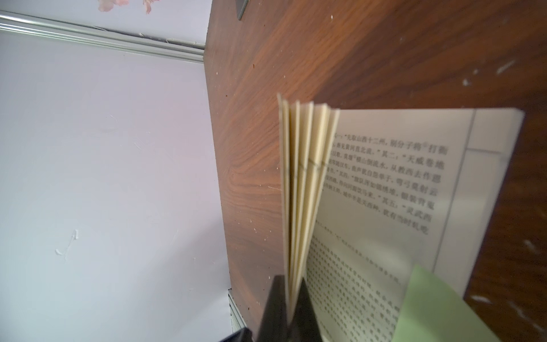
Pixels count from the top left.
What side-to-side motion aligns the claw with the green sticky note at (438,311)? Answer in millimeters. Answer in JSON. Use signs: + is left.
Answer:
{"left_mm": -74}
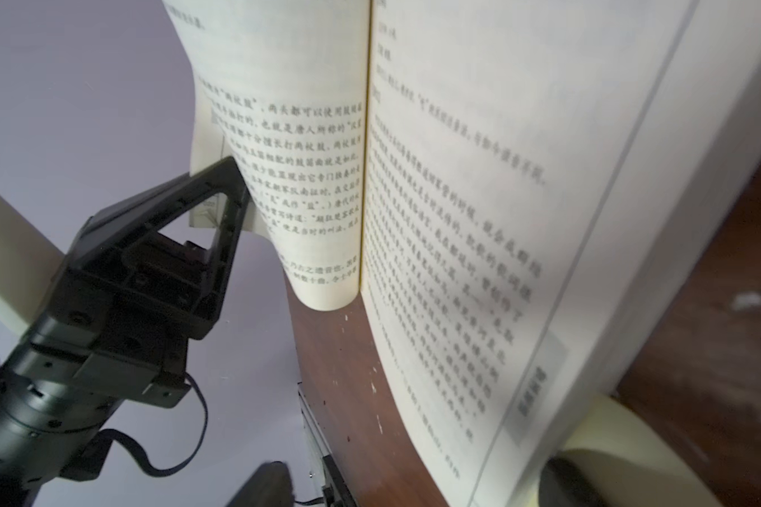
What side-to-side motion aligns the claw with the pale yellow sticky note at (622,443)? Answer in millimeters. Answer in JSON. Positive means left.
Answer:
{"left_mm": -43}
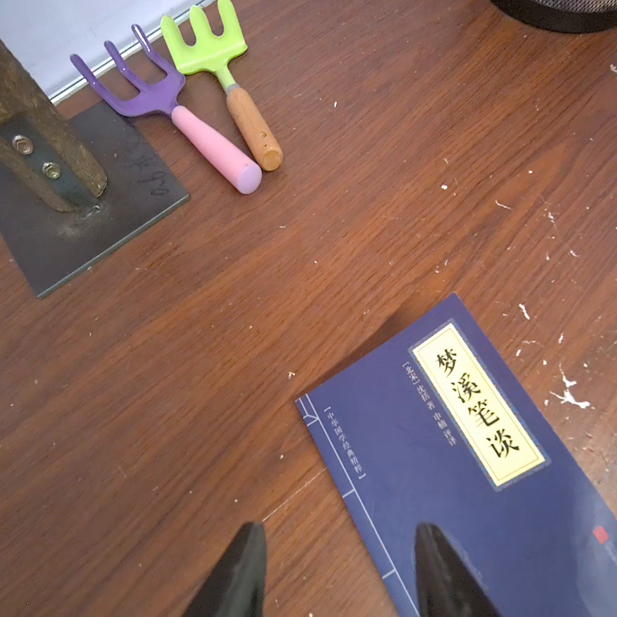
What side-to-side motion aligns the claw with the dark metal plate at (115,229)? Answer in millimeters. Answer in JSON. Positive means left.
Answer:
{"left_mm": 191}
